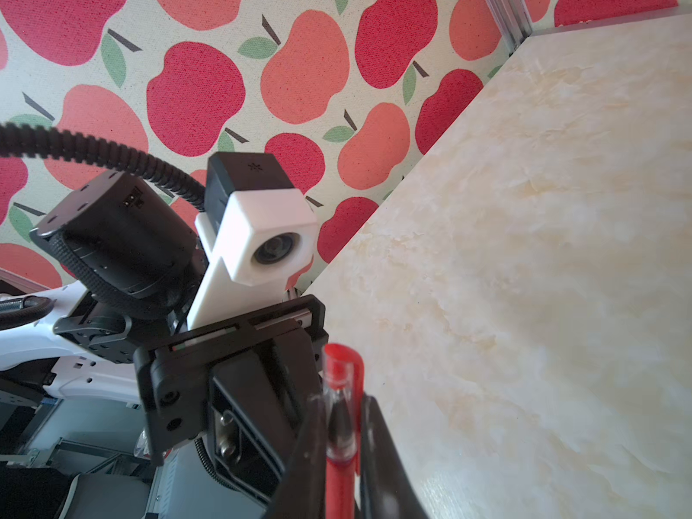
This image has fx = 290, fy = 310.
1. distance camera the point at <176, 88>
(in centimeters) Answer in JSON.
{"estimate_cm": 48.9}
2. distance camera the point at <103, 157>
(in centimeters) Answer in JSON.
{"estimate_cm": 10.6}
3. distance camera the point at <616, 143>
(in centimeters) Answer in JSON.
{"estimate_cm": 33.7}
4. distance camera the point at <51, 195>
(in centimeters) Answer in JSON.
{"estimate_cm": 51.9}
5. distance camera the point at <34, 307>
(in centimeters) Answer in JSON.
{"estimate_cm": 26.3}
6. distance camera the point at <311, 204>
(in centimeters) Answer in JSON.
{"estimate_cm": 65.6}
